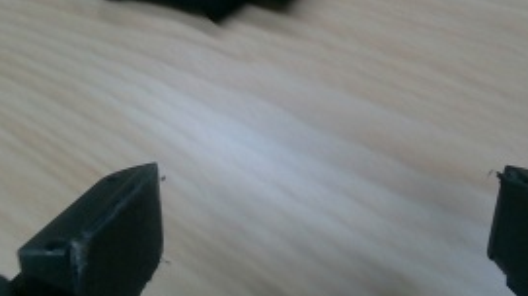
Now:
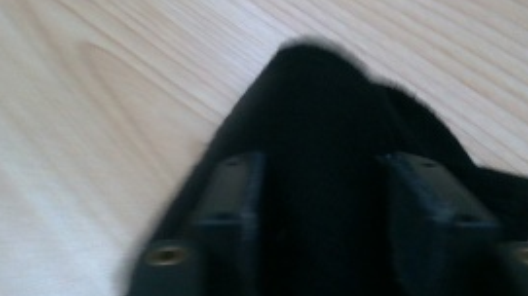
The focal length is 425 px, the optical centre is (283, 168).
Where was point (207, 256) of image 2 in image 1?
on the gripper
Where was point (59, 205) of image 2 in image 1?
out of view
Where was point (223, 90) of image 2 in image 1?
out of view
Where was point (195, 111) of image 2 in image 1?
out of view
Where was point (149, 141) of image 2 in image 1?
out of view
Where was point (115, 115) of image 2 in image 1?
out of view
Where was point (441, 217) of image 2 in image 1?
on the gripper
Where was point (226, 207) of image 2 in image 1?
on the gripper
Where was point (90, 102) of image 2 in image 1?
out of view
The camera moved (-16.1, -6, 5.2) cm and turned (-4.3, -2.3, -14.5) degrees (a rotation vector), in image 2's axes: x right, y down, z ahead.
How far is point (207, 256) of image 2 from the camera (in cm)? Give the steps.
Same point in image 1: it moves with the camera, so can't triangulate
Depth by eye ≈ 7.0 cm
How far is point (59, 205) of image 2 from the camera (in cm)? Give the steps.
Same point in image 1: out of view, so can't triangulate
Depth by eye ≈ 12.0 cm
